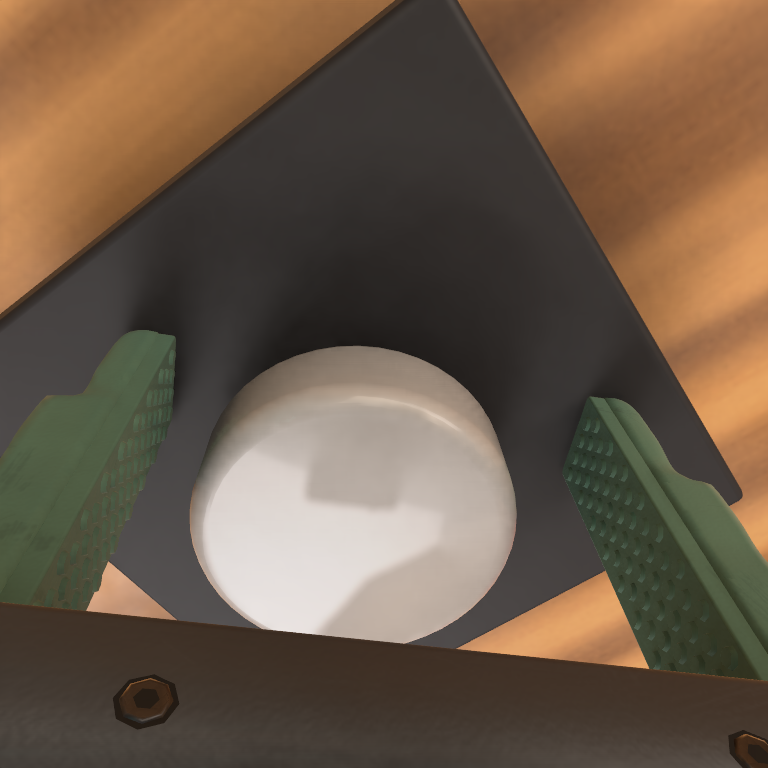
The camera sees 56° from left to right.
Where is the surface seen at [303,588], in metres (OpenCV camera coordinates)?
(-0.015, 0.038, 0.136)

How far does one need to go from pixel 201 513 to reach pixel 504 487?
0.175ft

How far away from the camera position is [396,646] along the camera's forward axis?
65 millimetres

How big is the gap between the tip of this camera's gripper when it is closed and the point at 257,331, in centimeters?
3.0

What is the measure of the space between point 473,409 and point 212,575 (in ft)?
0.186

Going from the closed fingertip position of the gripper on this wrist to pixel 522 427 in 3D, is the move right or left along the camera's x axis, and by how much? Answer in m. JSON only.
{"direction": "right", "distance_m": 0.031}

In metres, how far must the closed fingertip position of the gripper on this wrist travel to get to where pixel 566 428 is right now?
0.041

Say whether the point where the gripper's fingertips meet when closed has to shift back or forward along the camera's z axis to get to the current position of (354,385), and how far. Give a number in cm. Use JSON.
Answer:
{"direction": "back", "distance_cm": 3.3}

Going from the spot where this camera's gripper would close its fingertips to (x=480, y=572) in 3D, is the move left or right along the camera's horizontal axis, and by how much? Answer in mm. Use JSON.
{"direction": "right", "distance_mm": 19}

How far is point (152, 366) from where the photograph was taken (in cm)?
13.0

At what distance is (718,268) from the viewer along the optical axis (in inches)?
8.07

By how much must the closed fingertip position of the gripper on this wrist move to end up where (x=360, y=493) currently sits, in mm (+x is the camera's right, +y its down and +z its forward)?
(-3, 14, -27)

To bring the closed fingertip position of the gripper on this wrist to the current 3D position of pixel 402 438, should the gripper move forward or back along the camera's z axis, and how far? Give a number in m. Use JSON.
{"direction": "back", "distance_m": 0.031}

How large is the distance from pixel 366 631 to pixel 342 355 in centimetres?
5.4

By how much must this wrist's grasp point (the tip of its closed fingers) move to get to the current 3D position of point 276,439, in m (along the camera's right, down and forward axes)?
(-0.017, 0.004, -0.032)

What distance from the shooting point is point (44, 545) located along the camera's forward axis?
0.086 metres

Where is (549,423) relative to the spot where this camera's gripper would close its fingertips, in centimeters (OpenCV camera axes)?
(3.6, 0.4, 0.3)

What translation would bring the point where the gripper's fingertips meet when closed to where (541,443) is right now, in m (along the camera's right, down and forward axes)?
(0.035, 0.008, 0.006)

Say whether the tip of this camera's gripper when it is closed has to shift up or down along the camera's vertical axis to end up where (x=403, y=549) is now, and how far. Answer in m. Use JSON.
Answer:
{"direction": "down", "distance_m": 0.025}

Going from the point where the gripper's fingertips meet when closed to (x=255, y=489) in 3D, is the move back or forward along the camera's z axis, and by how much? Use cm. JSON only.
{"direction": "back", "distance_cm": 2.8}
